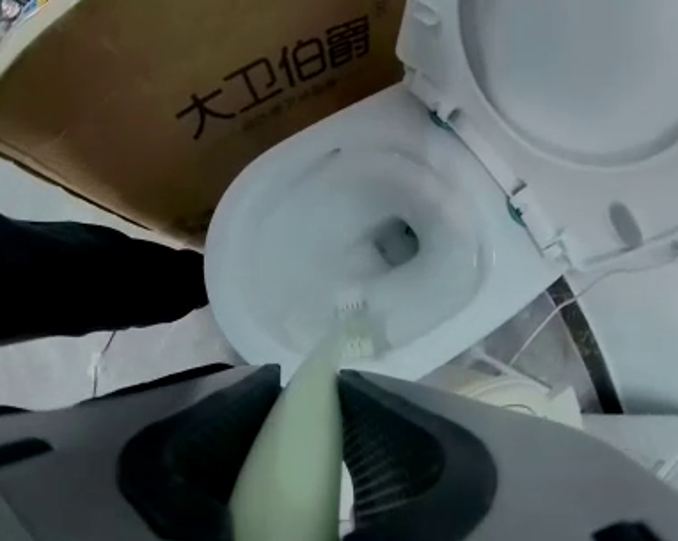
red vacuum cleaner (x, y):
No red vacuum cleaner visible
